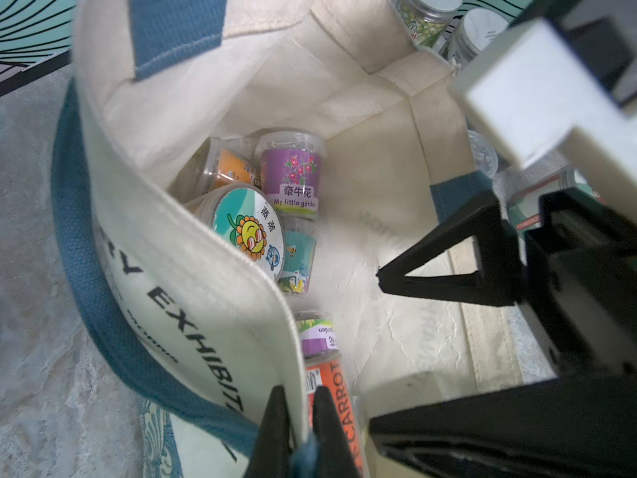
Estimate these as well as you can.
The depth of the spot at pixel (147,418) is 230 millimetres.
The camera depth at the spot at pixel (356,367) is 265 millimetres.
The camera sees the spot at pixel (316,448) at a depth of 69 millimetres.
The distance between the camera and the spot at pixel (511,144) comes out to 84 millimetres.
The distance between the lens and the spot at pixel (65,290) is 243 millimetres.
